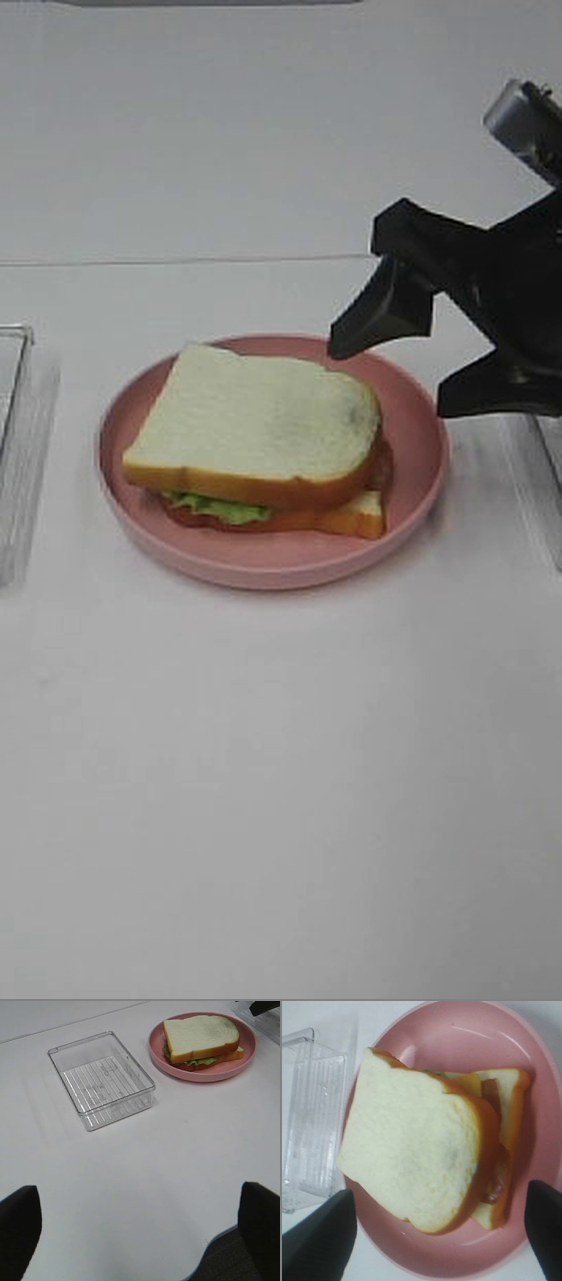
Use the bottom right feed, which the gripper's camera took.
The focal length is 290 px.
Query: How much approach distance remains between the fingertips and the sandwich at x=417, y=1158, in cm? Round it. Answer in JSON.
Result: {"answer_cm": 7}
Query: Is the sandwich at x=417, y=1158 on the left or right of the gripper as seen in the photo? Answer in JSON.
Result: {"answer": "left"}
